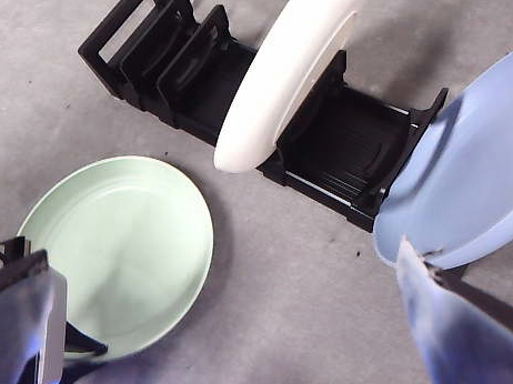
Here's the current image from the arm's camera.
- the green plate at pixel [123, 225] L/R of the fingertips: left
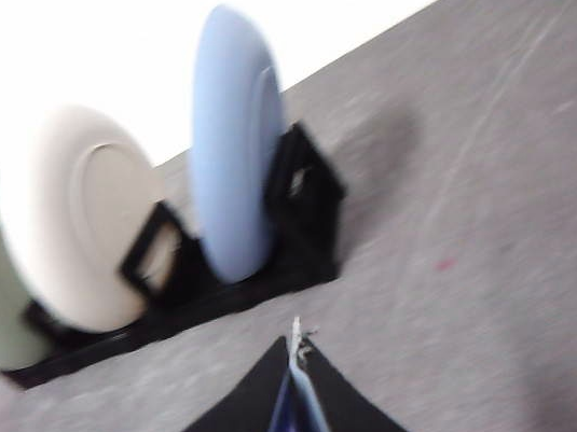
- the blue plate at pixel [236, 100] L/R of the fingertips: left
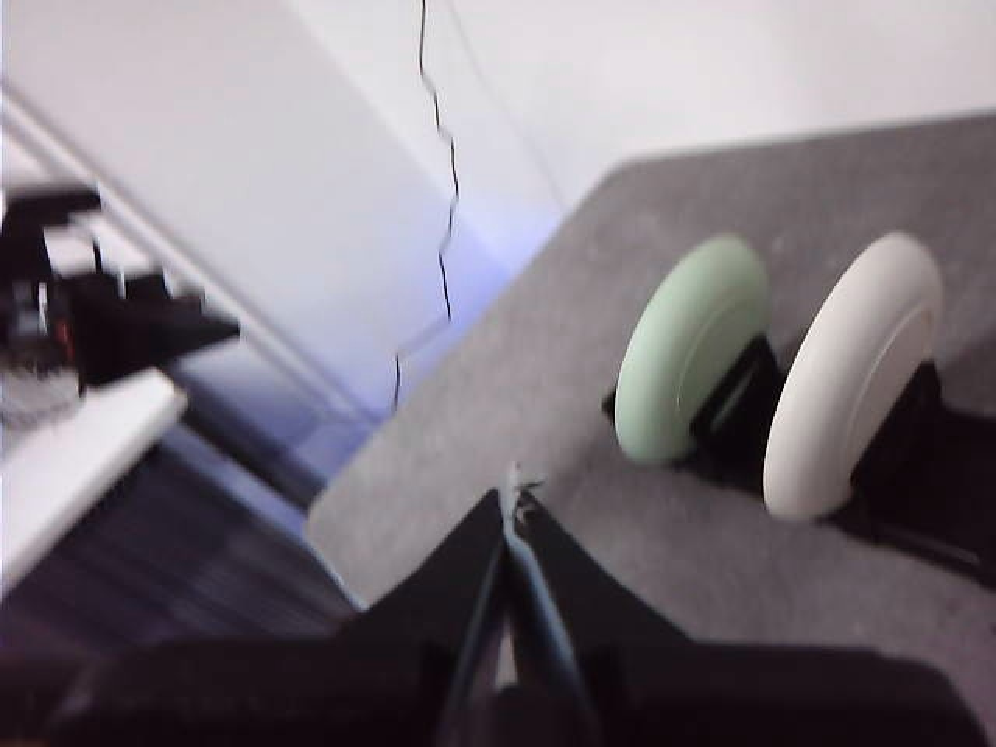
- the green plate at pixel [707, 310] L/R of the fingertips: right
